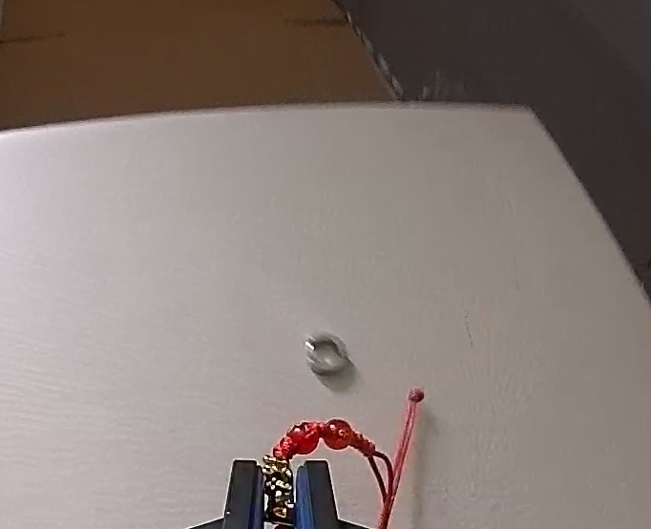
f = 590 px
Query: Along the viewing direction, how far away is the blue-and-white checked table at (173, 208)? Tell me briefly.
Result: I don't see a blue-and-white checked table.
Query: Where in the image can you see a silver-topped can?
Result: I don't see the silver-topped can anywhere in the frame.
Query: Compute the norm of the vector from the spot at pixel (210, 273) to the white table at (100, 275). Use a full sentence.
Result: The real-world distance between the spot at pixel (210, 273) and the white table at (100, 275) is approximately 3.6 centimeters.
